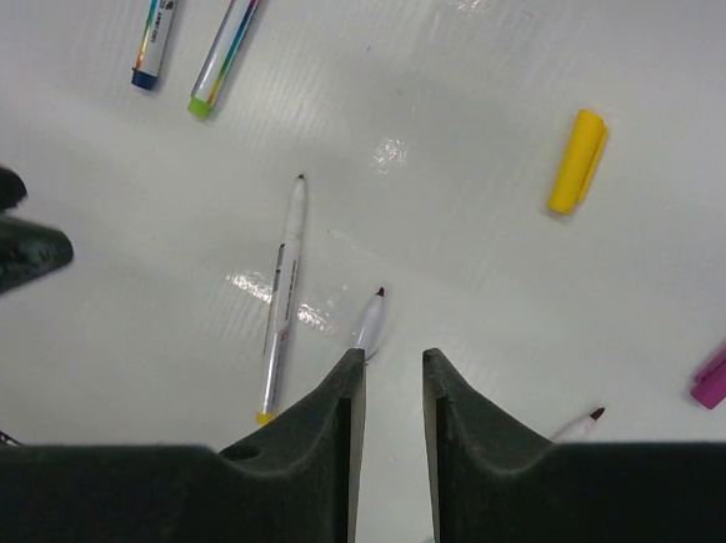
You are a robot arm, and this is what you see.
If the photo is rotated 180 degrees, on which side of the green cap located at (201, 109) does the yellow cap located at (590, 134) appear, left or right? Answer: Left
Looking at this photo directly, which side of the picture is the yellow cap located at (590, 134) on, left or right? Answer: Right
